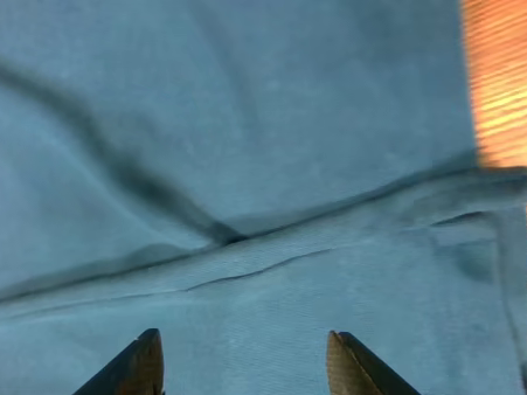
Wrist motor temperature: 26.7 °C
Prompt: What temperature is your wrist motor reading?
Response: My wrist motor is reading 26.7 °C.

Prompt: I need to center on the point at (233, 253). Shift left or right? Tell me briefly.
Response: Easy: left.

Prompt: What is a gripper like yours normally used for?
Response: It is normally used for grasping and holding objects.

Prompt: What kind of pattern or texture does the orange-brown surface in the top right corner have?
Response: Wood-like grain with streaks

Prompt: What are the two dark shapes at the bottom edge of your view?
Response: They are the tips of my gripper's fingers.

